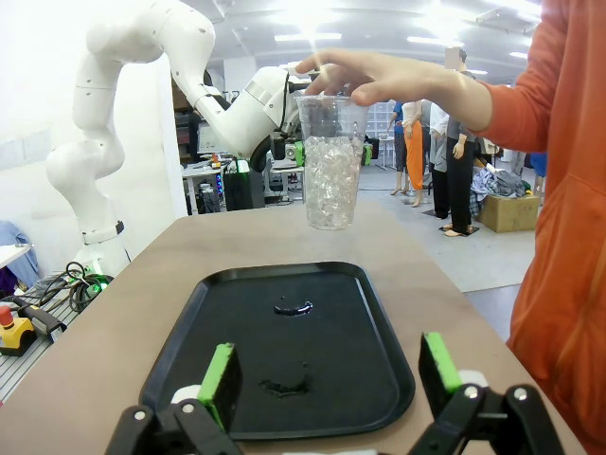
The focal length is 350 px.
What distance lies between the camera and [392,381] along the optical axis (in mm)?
291

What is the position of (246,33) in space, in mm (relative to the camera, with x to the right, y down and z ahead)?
(-694, -2825, 4169)

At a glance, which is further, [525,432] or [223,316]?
[223,316]

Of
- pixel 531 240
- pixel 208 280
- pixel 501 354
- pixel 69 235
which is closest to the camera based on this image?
pixel 501 354

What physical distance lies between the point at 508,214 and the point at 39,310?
3.749m

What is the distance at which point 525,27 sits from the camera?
10.184 feet

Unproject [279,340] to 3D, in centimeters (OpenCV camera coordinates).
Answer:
(-1.9, 11.4, 37.4)

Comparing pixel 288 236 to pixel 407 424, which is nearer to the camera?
pixel 407 424

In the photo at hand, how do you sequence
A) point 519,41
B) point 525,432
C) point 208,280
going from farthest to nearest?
point 519,41
point 208,280
point 525,432

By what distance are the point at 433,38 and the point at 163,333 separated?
5330 millimetres

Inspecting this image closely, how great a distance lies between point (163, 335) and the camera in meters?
0.404

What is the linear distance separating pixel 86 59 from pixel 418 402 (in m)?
0.894

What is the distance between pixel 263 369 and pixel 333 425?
0.335 ft

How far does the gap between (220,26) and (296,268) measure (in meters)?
4.394

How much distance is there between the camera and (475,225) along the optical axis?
3.406 meters

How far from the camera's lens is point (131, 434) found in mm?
78

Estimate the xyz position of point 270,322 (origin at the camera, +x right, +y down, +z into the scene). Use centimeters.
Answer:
(-3.2, 10.2, 41.0)

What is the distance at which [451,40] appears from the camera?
4154 millimetres

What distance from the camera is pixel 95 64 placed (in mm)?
632

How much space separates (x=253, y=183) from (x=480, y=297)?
6.856 feet

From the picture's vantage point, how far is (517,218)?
10.198ft

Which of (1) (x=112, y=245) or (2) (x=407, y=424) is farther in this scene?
(1) (x=112, y=245)

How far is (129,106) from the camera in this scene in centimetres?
164.0
